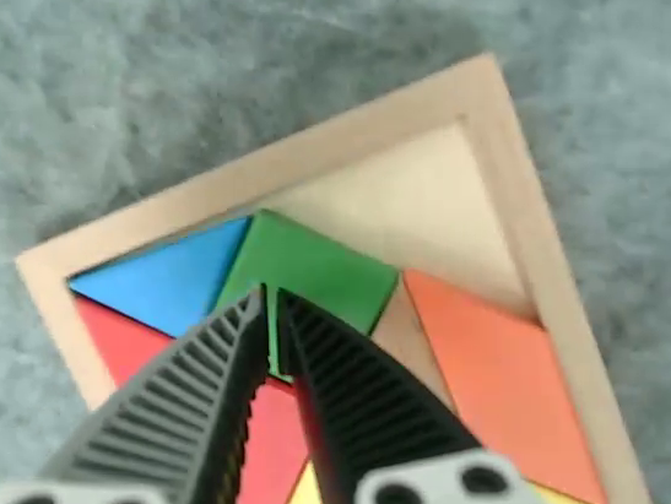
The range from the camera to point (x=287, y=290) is 0.133 m.
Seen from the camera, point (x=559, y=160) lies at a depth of 0.132 m.
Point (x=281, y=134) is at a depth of 0.134 m.
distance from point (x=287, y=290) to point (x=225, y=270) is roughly 0.016 m
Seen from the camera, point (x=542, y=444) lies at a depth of 0.136 m.
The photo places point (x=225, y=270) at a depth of 0.132 m.
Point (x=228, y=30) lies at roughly 0.130 m from the camera.
